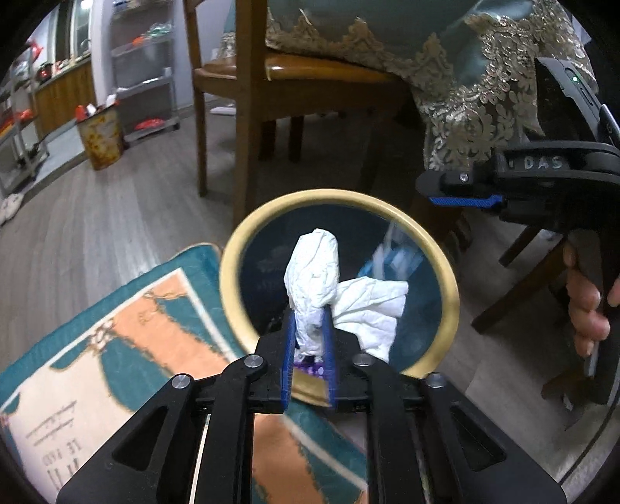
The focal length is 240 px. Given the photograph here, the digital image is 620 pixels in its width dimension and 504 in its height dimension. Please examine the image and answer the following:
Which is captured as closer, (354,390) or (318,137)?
(354,390)

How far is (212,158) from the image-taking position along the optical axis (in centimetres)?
83.1

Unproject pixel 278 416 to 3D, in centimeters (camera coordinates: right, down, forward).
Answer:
(-2.7, 13.4, 16.5)

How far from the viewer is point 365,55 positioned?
13.77 inches

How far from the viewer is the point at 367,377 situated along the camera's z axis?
0.228 ft

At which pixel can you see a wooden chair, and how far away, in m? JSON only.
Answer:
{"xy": [248, 101], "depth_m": 0.274}

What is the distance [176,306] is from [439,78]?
529 millimetres

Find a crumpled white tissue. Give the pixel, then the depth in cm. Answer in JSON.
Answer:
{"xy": [316, 279], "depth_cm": 12.8}

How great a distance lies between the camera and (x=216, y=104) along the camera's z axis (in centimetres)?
122.4

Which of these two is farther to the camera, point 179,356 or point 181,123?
point 181,123

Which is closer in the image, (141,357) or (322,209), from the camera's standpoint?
(141,357)

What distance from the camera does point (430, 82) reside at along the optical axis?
0.314 meters

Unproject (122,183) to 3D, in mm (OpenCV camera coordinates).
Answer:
(-752, -290, 697)

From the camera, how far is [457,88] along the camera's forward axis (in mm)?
256

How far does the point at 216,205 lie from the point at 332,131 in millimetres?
762

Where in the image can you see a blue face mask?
[391, 260]

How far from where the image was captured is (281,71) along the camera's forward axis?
0.265m

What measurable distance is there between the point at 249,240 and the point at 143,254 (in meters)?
0.460

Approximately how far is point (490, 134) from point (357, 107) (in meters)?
0.246

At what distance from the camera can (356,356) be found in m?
0.078

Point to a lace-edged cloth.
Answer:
(465, 78)
